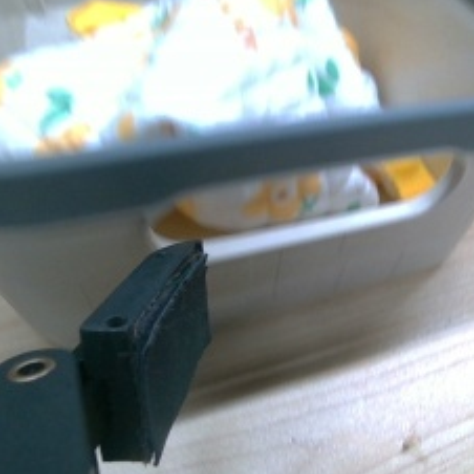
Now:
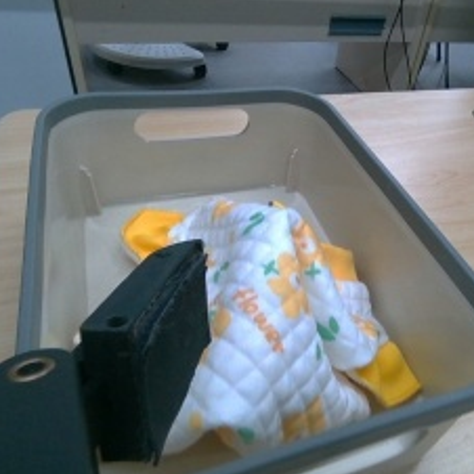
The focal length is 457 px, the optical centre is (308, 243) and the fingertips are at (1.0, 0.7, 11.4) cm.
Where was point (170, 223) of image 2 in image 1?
[129, 10]
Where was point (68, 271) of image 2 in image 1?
out of view
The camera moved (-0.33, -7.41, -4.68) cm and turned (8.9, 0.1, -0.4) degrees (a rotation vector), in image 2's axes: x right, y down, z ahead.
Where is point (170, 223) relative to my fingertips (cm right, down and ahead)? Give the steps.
Same point in image 1: (129, 10)
Lens distortion: small
Corrected for the turn = (129, 10) rotated by (-8.9, -0.1, 0.4) degrees = (141, 92)
Disparity in y = 92 - 223 = -131 px
Pixels from centre = 92 - 243 = -151 px
Depth = (focal length * move down - pixels from centre * move ahead) / disparity = (457 * (-7.41) - (-151) * (-4.68)) / (-131) = (-3386.37 - 706.68) / (-131) = -4093.05 / (-131) = 31.2 cm
Right of the camera = (x - centre x) * depth / focal length = (170 - 308) * 31.2 / 457 = -9.4 cm
Down from the camera = (y - centre y) * depth / focal length = (223 - 243) * 31.2 / 457 = -1.4 cm
From the fingertips = (right, down, depth) - fingertips = (-9.4, -1.4, 31.2) - (1.0, 0.7, 11.4) = (-10.4, -2.1, 19.8) cm
Between the fingers? no
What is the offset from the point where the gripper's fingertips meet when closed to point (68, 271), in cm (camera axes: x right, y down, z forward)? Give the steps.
Same point in image 1: out of view, so can't triangulate
Estimated depth: about 25.0 cm
Right of the camera: about -13.3 cm
Down from the camera: about 1.5 cm
From the fingertips = (right, down, depth) - fingertips = (-13.3, 1.5, 25.0) - (1.0, 0.7, 11.4) = (-14.3, 0.8, 13.6) cm
Between the fingers? no
